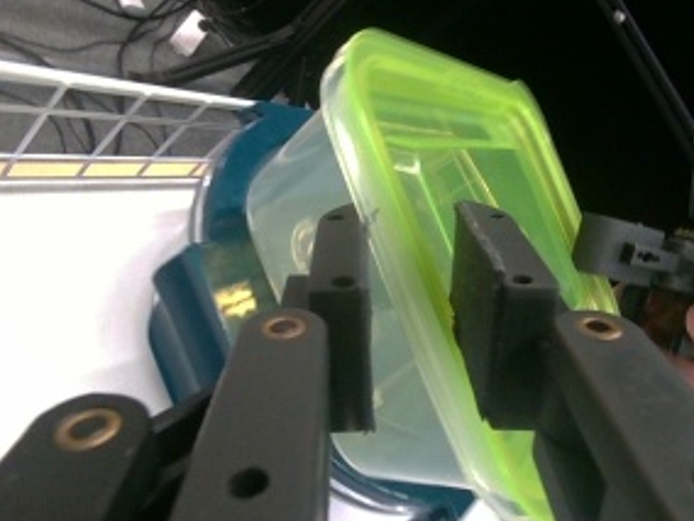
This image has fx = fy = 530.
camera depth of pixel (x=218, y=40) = 154 centimeters
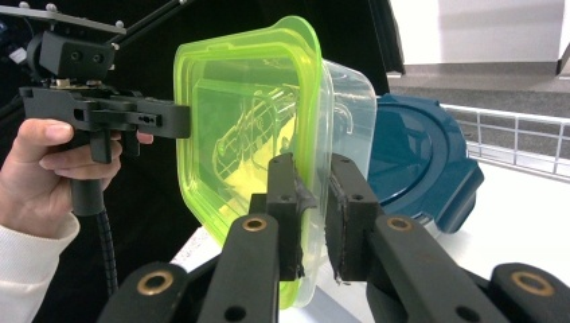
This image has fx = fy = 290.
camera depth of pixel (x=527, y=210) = 39 centimeters
